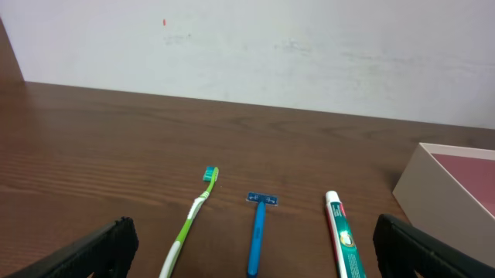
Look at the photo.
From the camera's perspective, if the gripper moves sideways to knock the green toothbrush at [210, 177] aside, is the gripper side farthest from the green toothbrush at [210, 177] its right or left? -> Right
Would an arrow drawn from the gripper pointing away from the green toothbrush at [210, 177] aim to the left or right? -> Right
